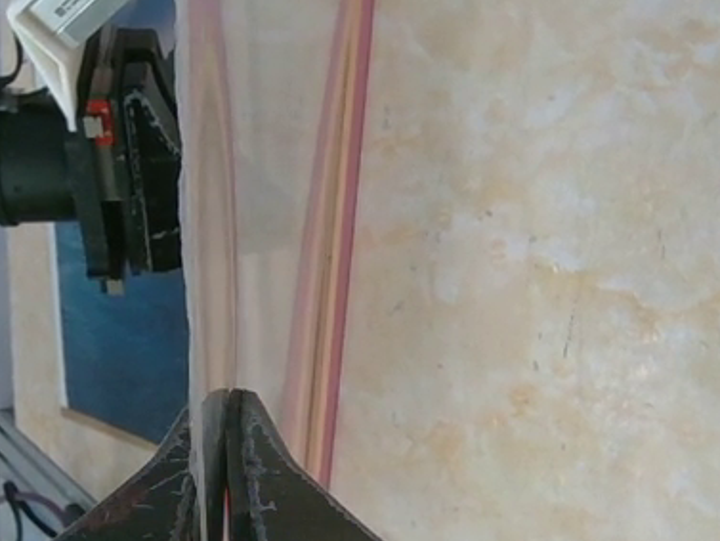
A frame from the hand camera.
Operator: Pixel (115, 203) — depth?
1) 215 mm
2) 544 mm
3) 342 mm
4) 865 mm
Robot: 3
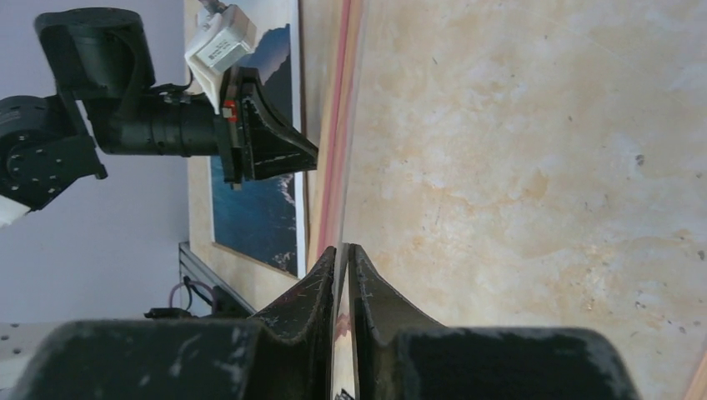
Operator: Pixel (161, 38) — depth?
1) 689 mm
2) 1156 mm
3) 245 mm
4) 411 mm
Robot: 1
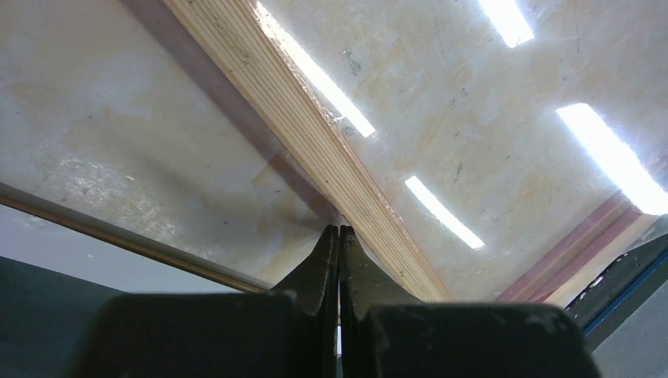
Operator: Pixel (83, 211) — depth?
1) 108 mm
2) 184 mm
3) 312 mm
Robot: 1
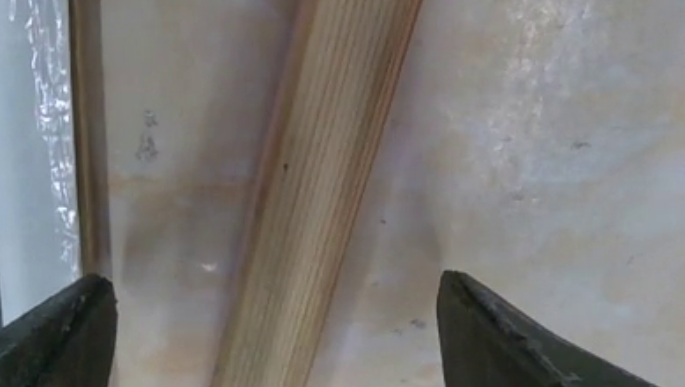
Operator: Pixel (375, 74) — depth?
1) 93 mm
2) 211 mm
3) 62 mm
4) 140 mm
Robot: 4
